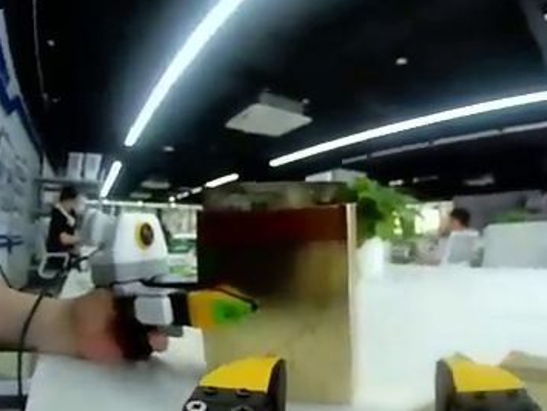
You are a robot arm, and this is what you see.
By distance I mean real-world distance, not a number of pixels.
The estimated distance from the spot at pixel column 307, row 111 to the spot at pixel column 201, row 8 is 7.3 feet.
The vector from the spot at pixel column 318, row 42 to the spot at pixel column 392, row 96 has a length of 4.6 feet.
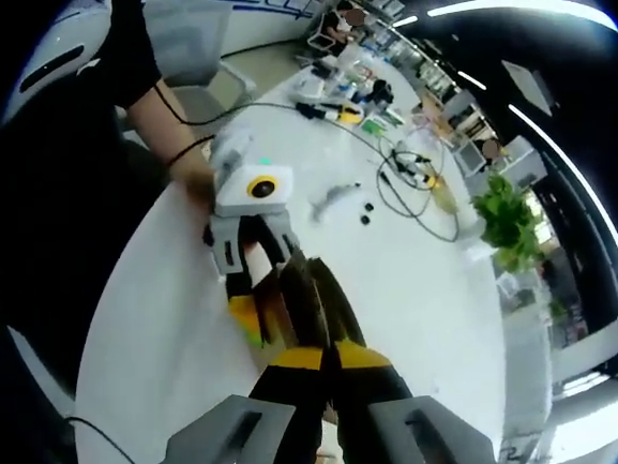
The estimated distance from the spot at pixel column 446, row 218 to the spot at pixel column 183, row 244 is 2.7 feet.
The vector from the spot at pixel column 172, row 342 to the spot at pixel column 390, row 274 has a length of 1.3 feet.
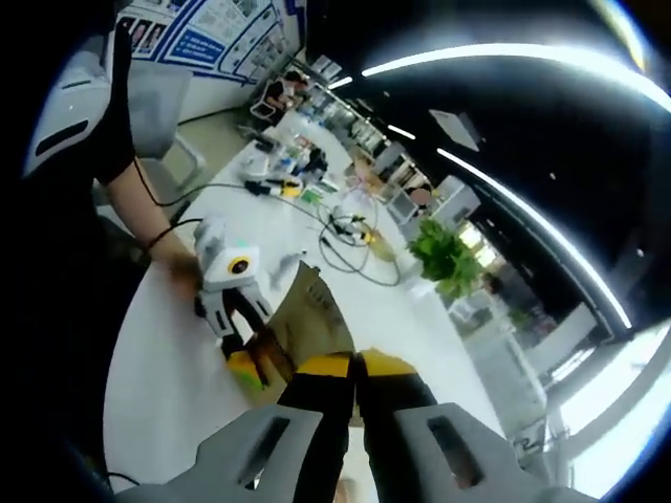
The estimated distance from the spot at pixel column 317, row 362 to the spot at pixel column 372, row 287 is 2.1 feet.
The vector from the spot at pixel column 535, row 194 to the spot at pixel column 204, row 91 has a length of 18.2 feet.
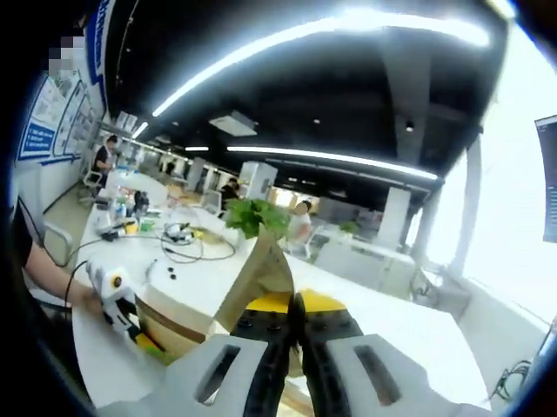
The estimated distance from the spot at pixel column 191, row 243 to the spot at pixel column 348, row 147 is 12.4 feet.
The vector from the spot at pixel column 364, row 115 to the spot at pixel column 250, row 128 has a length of 7.9 feet.
